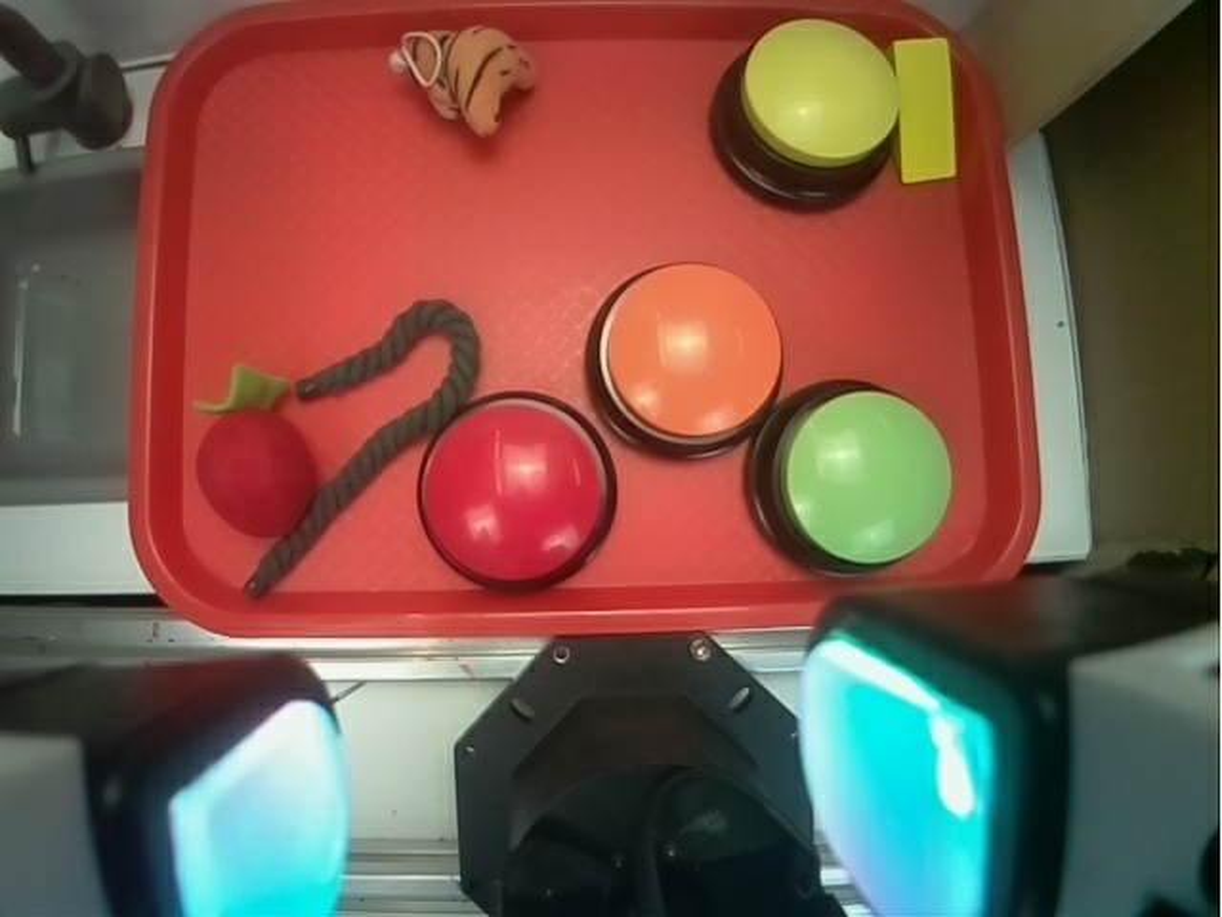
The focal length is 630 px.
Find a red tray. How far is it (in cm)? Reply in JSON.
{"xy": [287, 232], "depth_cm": 28.8}
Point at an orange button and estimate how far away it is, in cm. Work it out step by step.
Location: (688, 350)
Opposite edges: (690, 264), (690, 451)
Apparent size = 451 - 264 = 187 px
Real size ~ 7.8 cm
Distance from the camera = focal length * real size / apparent size = 630 * 7.8 / 187 = 26.3 cm
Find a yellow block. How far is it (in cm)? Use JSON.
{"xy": [925, 107], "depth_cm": 29.2}
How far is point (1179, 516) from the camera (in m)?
0.249
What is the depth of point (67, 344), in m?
0.284
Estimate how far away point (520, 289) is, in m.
0.290
